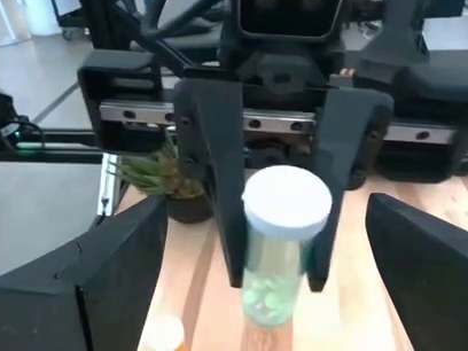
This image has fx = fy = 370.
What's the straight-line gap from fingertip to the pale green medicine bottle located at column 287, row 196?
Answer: Approx. 7 millimetres.
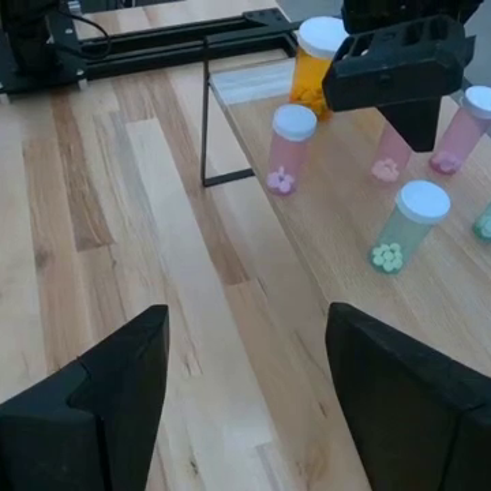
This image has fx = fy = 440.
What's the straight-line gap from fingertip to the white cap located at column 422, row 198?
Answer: Approx. 173 millimetres.
